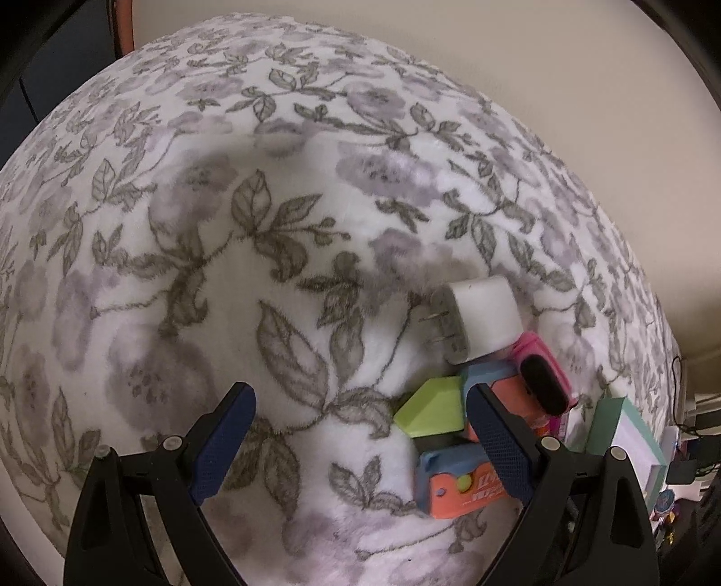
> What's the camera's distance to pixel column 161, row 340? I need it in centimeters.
Approx. 11.7 cm
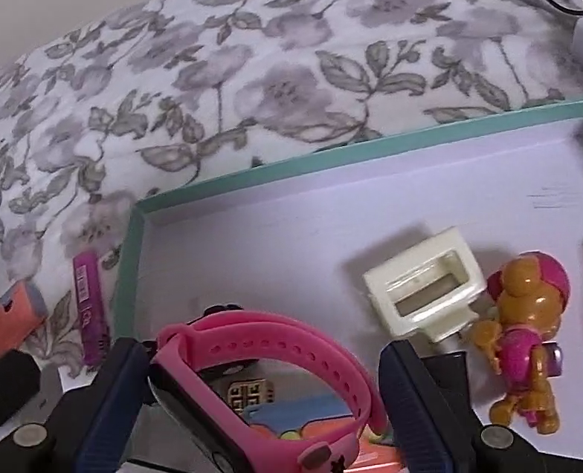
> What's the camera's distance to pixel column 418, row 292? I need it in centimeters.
Approx. 21.0 cm
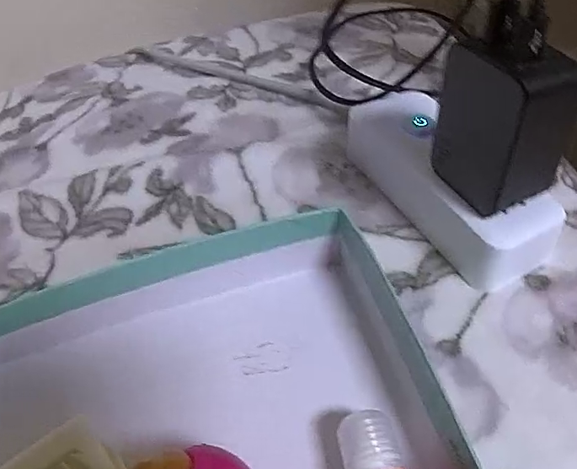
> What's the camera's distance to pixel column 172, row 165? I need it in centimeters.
Approx. 28.7 cm
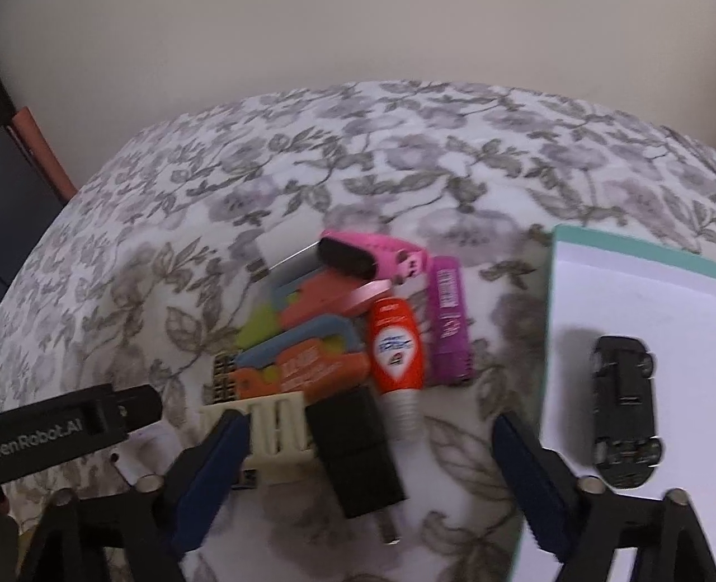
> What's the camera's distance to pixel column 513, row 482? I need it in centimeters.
Approx. 8.3 cm
